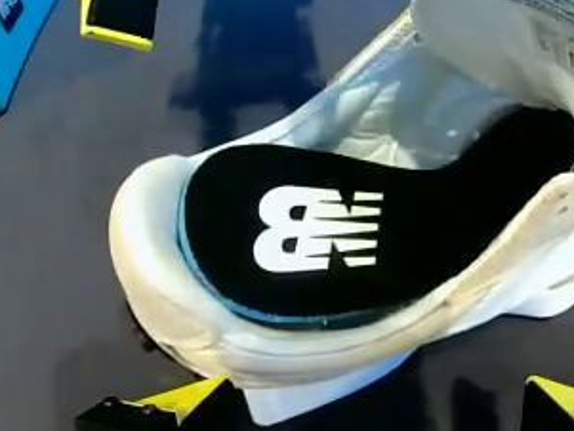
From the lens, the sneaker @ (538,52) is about 9.8 centimeters away.
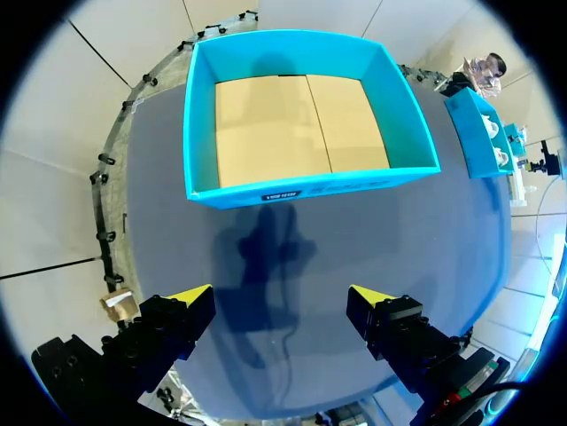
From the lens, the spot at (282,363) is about 32.8 centimeters away.
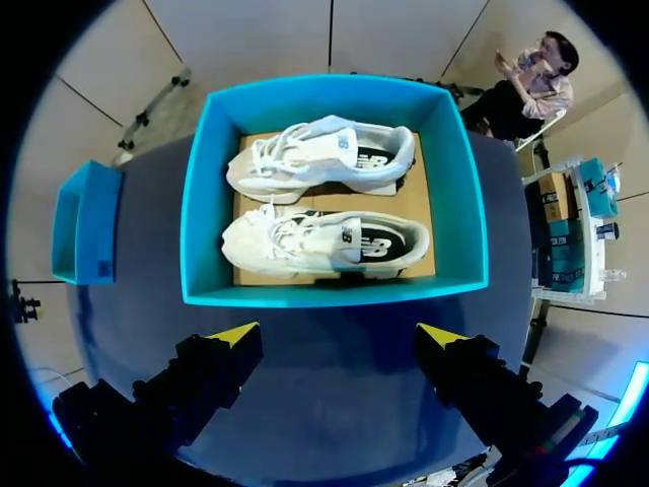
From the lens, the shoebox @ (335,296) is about 22.4 centimeters away.
